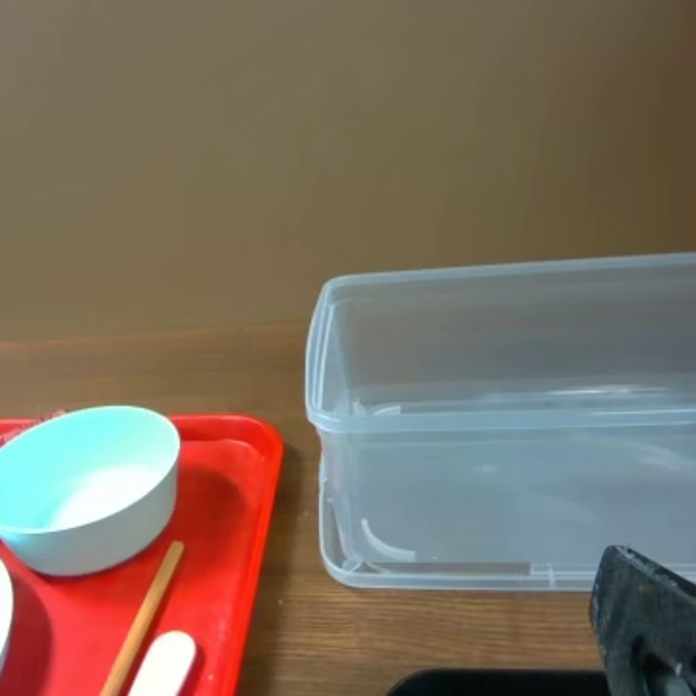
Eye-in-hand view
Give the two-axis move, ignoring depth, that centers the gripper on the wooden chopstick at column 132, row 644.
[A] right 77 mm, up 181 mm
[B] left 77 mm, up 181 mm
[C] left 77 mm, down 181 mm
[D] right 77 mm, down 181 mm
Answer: [C] left 77 mm, down 181 mm
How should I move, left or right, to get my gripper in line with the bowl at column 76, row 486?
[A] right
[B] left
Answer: [B] left
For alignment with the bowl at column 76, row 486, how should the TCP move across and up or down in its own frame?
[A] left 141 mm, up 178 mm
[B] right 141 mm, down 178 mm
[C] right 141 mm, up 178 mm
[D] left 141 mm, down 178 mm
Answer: [D] left 141 mm, down 178 mm
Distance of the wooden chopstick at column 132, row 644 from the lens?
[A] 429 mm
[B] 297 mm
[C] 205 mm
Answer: [B] 297 mm
